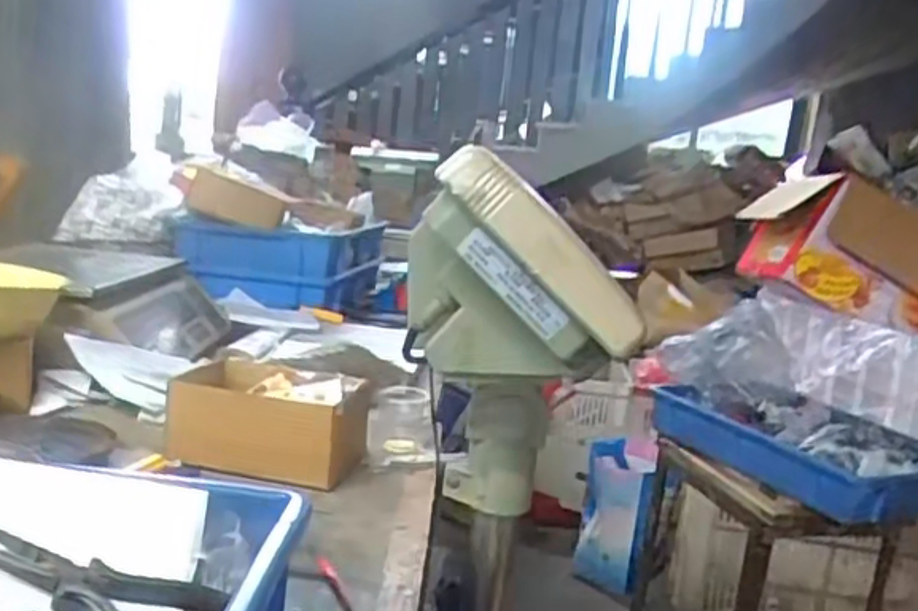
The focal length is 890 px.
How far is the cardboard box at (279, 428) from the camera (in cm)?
76.7
